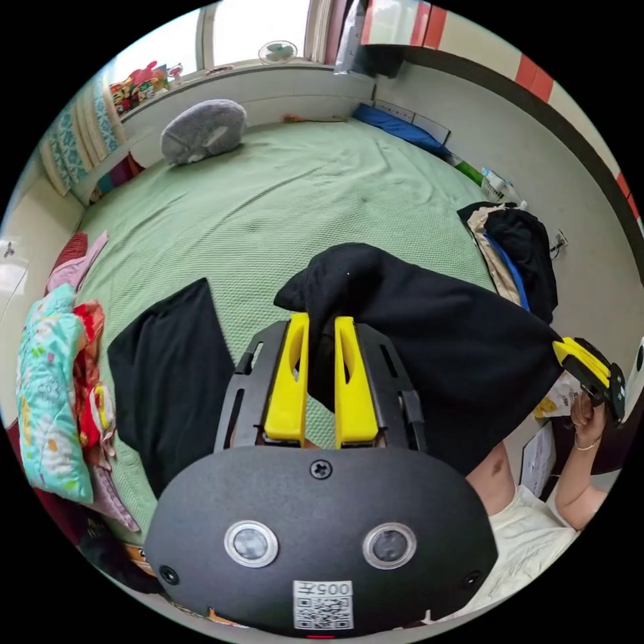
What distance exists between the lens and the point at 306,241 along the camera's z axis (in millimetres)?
413

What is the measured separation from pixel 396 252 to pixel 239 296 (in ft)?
1.232

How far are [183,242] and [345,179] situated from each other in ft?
1.791

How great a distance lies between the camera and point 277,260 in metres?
0.388

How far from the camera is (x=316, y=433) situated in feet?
0.977

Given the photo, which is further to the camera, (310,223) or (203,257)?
(310,223)

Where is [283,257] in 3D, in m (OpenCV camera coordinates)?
(-0.095, -0.151, 0.393)

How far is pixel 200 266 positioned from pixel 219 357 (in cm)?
22.9

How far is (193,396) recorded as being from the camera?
26.4 centimetres

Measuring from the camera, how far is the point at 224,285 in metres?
0.356

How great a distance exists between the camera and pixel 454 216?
0.511 m

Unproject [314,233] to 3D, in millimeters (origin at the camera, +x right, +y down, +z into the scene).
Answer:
(-30, -221, 422)

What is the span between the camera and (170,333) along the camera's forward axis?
0.971 ft

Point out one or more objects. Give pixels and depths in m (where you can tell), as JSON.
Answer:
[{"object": "green bed", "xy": [282, 201], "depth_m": 0.463}, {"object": "black shirt", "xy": [429, 349]}]

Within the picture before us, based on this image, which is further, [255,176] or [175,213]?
[255,176]

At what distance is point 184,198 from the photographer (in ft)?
1.546

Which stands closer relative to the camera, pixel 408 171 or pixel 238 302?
pixel 238 302

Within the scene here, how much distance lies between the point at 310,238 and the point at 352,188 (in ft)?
0.882
